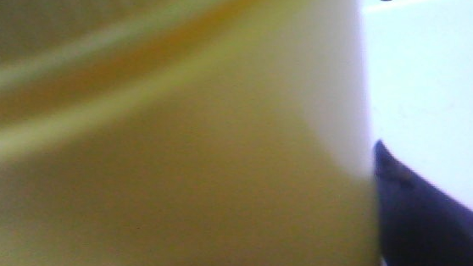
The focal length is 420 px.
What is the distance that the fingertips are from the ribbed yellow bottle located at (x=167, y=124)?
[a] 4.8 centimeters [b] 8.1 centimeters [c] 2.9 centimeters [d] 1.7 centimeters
c
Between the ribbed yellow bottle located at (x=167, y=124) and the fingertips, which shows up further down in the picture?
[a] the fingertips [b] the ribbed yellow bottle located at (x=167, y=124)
a
